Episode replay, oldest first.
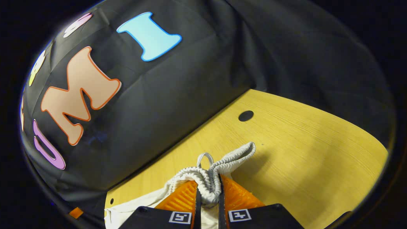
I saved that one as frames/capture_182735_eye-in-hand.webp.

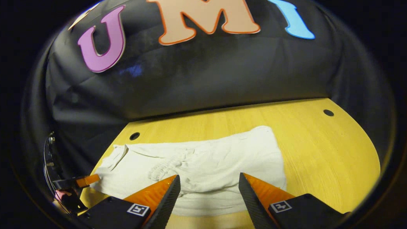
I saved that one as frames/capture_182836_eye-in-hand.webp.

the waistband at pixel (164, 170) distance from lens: 31.8 cm
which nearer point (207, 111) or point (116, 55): point (116, 55)
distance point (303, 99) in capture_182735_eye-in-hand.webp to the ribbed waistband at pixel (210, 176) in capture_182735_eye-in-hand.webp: 60.7 cm
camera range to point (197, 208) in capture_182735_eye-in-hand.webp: 6.6 cm
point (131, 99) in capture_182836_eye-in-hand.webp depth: 50.0 cm
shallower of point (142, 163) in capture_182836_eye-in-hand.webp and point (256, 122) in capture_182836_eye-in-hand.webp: point (142, 163) in capture_182836_eye-in-hand.webp
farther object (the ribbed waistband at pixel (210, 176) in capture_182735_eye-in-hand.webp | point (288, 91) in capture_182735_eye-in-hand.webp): point (288, 91) in capture_182735_eye-in-hand.webp
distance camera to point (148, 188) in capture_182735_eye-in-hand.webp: 35.0 cm
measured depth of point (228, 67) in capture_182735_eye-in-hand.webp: 46.8 cm
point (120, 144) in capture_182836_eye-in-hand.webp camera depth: 46.9 cm
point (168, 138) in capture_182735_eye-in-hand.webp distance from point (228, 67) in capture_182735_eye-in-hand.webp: 41.2 cm
